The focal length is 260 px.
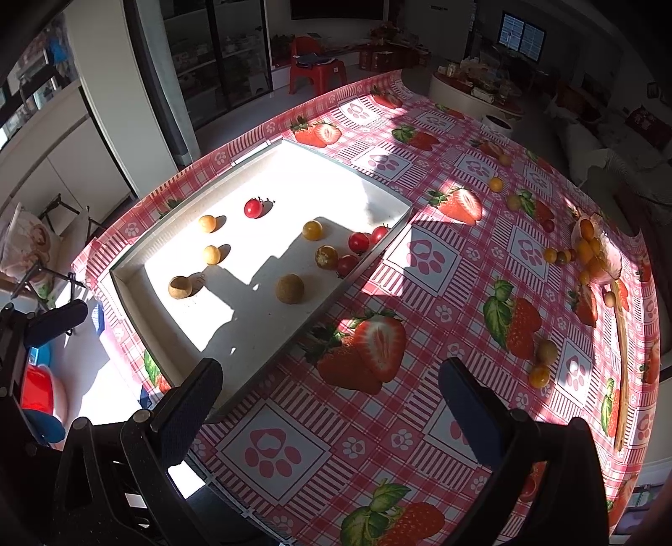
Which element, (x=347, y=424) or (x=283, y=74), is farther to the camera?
(x=283, y=74)

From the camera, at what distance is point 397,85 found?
488 mm

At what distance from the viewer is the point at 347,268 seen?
236mm

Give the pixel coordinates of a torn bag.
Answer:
[597, 252]

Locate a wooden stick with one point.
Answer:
(623, 356)

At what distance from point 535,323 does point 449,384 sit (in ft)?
0.763

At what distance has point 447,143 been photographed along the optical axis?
0.390 metres

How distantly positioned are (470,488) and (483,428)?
17.6 centimetres

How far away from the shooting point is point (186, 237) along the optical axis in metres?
0.269

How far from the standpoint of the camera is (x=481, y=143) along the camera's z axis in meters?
0.402

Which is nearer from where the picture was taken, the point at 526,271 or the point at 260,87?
the point at 526,271

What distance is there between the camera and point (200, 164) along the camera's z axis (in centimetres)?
27.3

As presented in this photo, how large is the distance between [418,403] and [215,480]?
0.613ft

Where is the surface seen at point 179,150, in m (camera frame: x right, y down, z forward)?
(-0.827, -0.757, 1.106)

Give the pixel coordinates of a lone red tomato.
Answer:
(253, 208)

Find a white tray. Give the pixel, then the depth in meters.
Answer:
(361,269), 0.231 meters

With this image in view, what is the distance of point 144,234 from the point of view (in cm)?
23.3

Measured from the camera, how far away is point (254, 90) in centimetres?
154.4

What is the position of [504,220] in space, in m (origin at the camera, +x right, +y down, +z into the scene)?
(0.250, -0.095, 0.299)

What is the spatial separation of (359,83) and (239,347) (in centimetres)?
51.6

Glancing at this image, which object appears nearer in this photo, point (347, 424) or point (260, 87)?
point (347, 424)

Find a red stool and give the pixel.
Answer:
[315, 70]
